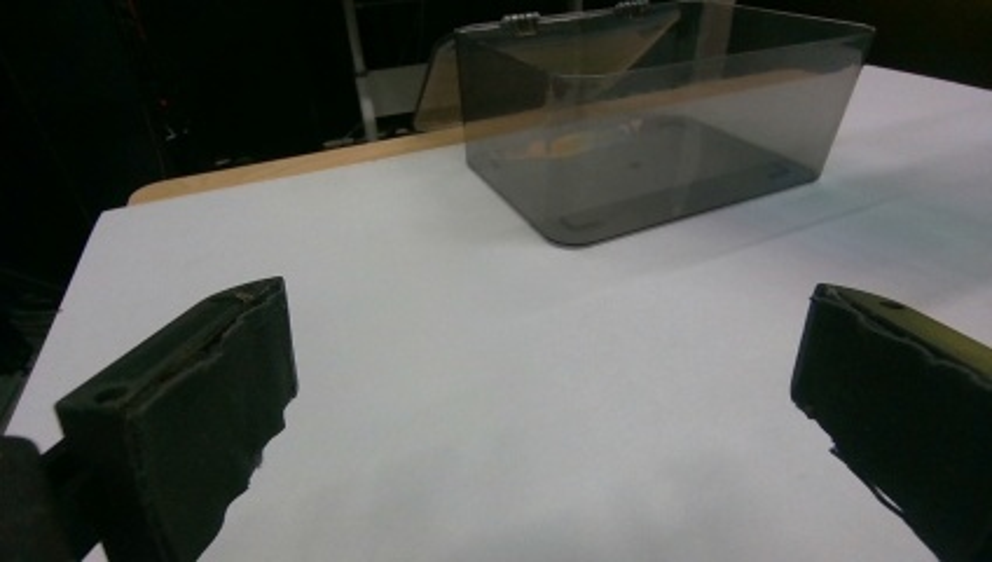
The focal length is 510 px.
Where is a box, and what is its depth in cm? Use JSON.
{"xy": [656, 115], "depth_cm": 27.3}
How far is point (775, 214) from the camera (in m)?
0.330
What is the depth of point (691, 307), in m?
0.257
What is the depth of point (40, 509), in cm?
4.8
